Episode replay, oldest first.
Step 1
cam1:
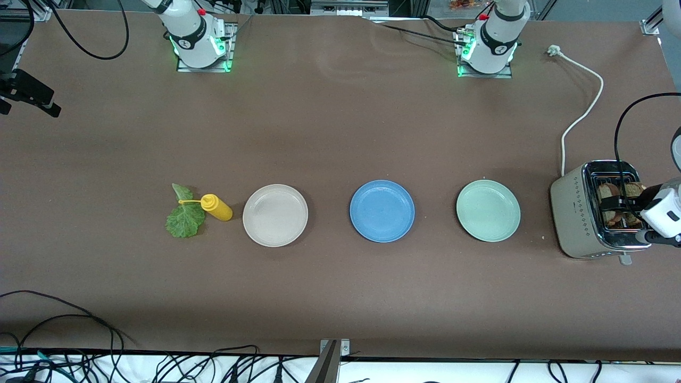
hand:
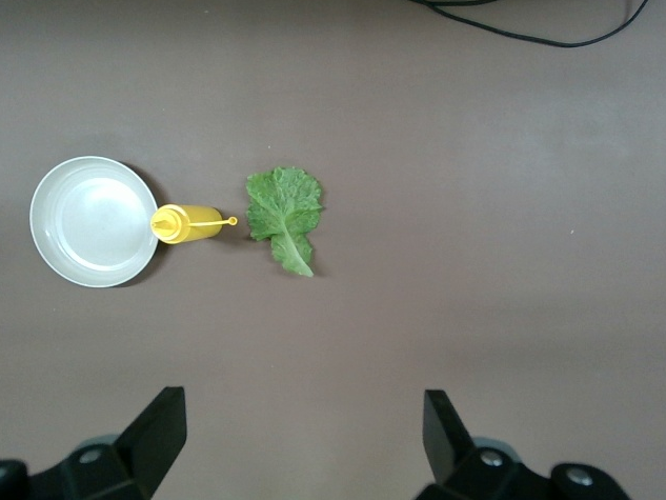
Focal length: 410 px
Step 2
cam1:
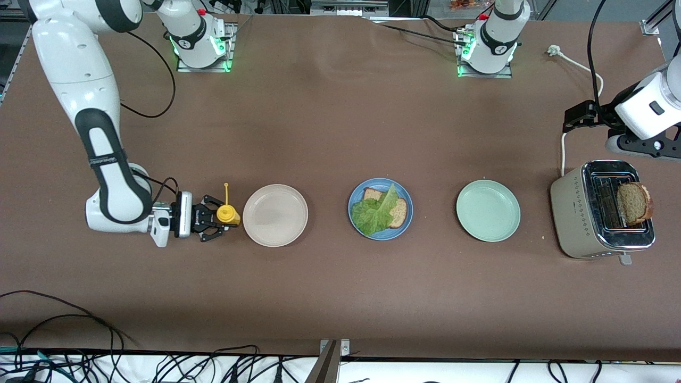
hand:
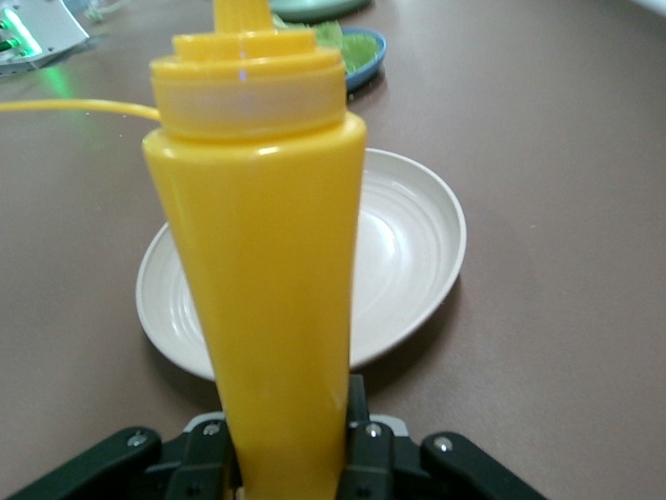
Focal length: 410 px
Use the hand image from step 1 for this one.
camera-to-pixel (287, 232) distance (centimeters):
61.1
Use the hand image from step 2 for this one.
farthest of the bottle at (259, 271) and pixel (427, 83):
pixel (427, 83)
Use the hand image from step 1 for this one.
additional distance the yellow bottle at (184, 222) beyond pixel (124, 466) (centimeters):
37.7
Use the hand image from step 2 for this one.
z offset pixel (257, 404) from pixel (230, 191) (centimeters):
2.7
